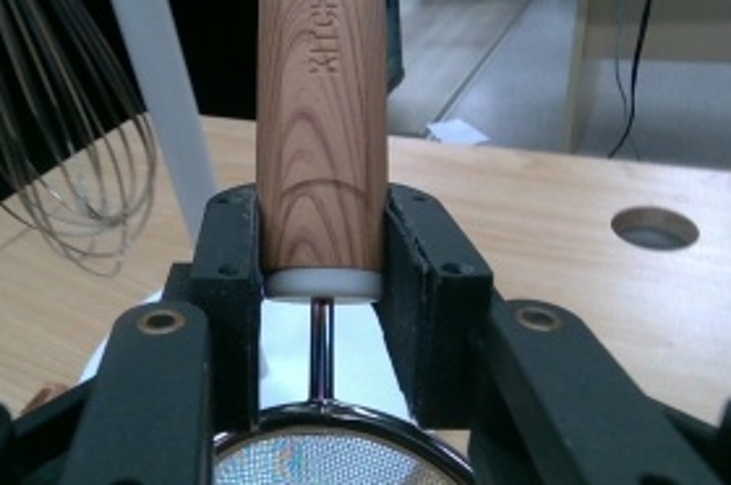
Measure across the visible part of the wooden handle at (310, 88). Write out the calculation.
True size ≈ 2.3 cm
Endpoints: (259, 88), (385, 88)
Size in pixels = 385 − 259 = 126 px
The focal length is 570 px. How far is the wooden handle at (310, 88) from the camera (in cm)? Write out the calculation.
Depth = focal length × true size ÷ size in pixels = 570 × 2.3 ÷ 126 = 10.4 cm
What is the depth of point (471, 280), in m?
0.077
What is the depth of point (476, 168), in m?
0.469
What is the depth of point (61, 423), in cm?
6.9
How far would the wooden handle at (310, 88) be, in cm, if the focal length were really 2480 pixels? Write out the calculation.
Depth = focal length × true size ÷ size in pixels = 2480 × 2.3 ÷ 126 = 45.3 cm
